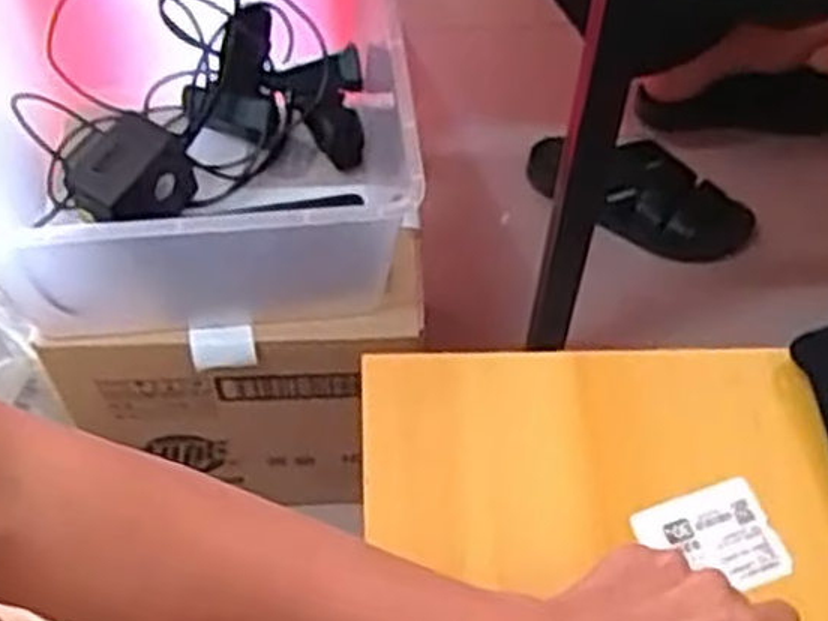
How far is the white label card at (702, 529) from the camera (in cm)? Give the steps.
Opposite edges: (638, 544), (757, 495)
Actual span ≈ 5.8 cm
Apparent span = √((757 - 638)² + (544 - 495)²) = 129 px
Focal length ≈ 1090 px
Depth = focal length · actual span / apparent span = 1090 · 5.8 / 129 = 49.0 cm
